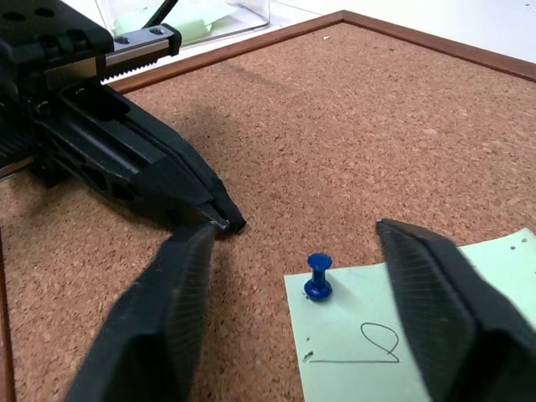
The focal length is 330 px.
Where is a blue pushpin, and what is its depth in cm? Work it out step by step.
Pixel: (317, 275)
Edge pixels: (318, 253), (318, 301)
Apparent size = 301 - 253 = 48 px
Physical size ≈ 1.4 cm
Distance = focal length · physical size / apparent size = 330 · 1.4 / 48 = 9.6 cm
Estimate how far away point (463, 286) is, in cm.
6.7
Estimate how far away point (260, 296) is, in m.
0.100
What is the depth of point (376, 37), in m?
0.241
